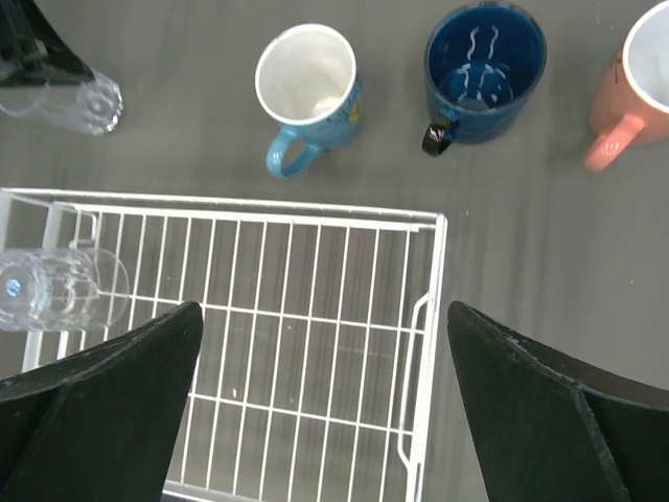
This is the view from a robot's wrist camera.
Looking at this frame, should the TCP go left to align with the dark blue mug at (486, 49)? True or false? False
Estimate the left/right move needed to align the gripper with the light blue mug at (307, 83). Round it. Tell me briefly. Roughly 2 centimeters left for the light blue mug at (307, 83).
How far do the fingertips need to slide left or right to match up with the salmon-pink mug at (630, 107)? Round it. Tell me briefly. About 21 centimeters right.
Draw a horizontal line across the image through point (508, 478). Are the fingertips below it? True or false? False.
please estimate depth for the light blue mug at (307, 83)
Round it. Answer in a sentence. The camera is 38 centimeters from the light blue mug at (307, 83).
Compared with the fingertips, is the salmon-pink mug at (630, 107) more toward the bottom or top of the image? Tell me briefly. The salmon-pink mug at (630, 107) is nearer the top of the image than the fingertips.
